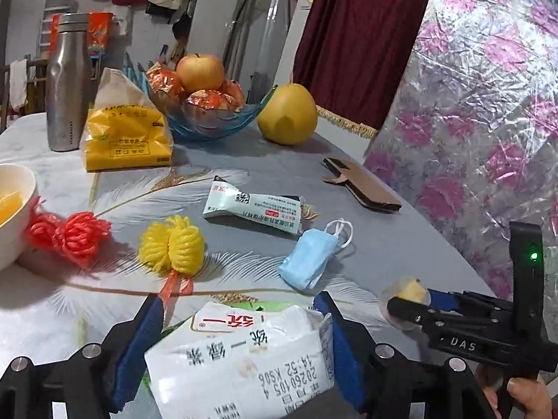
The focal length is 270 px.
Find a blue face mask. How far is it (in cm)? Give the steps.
Location: (308, 257)
Edges: (298, 238), (329, 261)
Span in pixels = sqrt((329 - 298)^2 + (261 - 238)^2) = 39 px
True span: about 3.5 cm
Distance = focal length * true span / span in pixels = 270 * 3.5 / 39 = 24.2 cm
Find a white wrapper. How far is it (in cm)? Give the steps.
Location: (254, 211)
Edges: (207, 197), (301, 215)
Span in pixels = sqrt((301 - 207)^2 + (215 - 197)^2) = 96 px
True span: about 9.7 cm
Distance = focal length * true span / span in pixels = 270 * 9.7 / 96 = 27.3 cm
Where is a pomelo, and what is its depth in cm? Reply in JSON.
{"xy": [287, 113], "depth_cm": 46.7}
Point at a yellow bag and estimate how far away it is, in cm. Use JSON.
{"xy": [124, 138], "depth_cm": 31.5}
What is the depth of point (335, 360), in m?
0.088
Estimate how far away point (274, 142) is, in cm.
52.4
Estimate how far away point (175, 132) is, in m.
0.430
